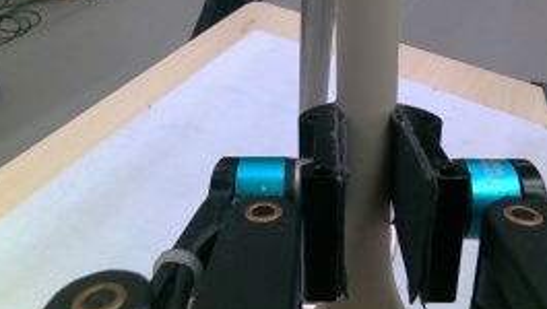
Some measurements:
[request] Give a pixel on a beige handle, and its distance along the optical axis in m.
[reply] [366, 29], 0.089 meters
[request] What is the distance between the camera and the surface at [473, 48]? (Unit: m)
[reply] 1.736 meters
[request] I want to know how far the surface at [21, 66] is from the camera. (Unit: m)
[reply] 1.670 meters
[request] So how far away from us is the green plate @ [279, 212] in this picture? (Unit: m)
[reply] This image doesn't seem to have a green plate in it.
